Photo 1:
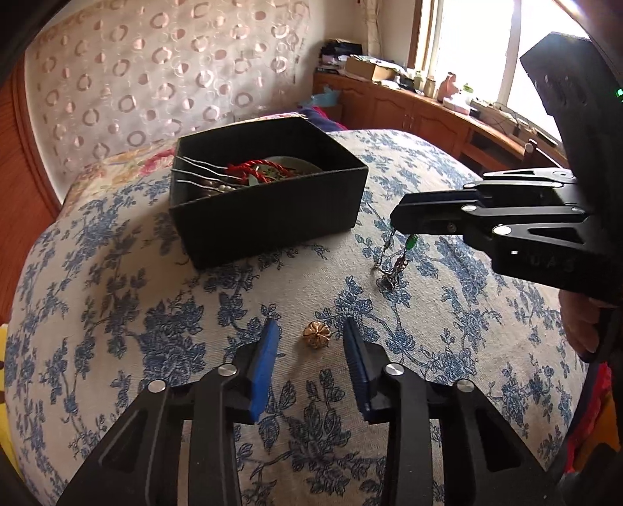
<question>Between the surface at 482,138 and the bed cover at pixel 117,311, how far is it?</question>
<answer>146.8 centimeters</answer>
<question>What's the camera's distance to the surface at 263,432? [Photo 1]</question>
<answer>9.6 centimeters</answer>
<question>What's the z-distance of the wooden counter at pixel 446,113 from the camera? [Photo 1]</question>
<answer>95.6 centimeters</answer>
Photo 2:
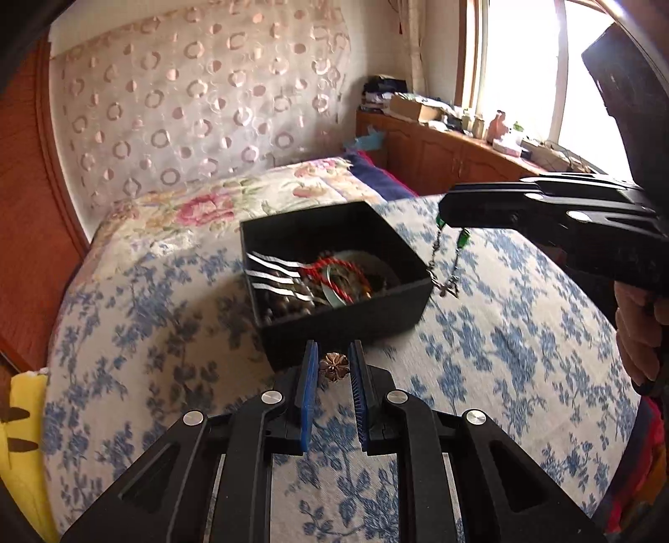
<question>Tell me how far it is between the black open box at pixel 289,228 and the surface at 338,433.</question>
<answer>18.5 centimeters</answer>
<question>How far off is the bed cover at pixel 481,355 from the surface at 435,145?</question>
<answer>156.5 centimeters</answer>
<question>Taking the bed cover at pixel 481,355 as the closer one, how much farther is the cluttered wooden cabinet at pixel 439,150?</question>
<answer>114.8 centimeters</answer>
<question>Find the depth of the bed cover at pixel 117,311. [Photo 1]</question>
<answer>12.8 centimeters</answer>
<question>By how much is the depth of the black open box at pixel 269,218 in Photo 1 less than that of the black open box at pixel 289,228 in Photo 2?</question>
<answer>9.6 centimeters</answer>
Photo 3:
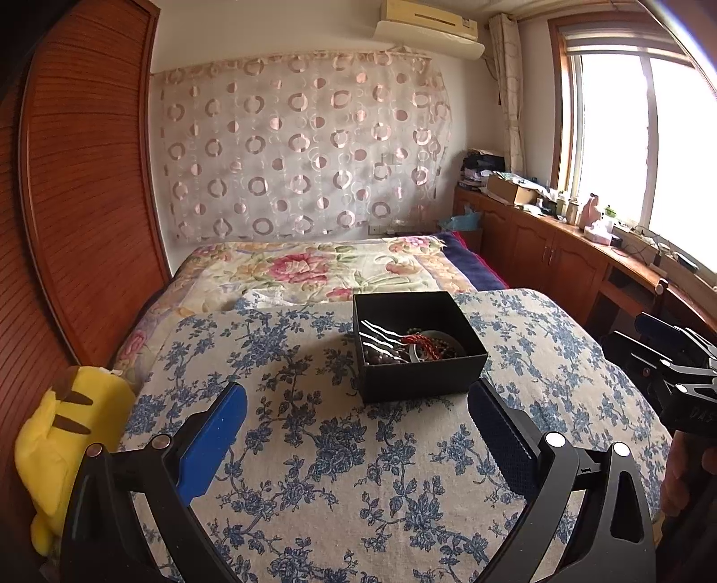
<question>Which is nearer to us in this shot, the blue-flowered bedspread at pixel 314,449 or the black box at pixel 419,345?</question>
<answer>the blue-flowered bedspread</answer>
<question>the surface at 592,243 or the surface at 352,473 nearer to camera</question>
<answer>the surface at 352,473</answer>
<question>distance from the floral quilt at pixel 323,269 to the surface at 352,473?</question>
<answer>103.9 centimeters</answer>
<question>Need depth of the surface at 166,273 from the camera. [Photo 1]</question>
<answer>15.3 centimeters</answer>
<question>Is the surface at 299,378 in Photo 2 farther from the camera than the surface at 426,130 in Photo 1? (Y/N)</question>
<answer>N</answer>
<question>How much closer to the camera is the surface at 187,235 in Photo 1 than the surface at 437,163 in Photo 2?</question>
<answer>126.5 centimeters</answer>
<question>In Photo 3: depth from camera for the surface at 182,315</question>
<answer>76.3 centimeters</answer>
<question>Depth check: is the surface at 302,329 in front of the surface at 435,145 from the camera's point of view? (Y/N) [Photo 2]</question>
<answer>Y</answer>
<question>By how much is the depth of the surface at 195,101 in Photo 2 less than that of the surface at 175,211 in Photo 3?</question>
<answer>47.7 centimeters</answer>
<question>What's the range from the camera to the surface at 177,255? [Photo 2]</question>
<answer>27.7 centimeters</answer>
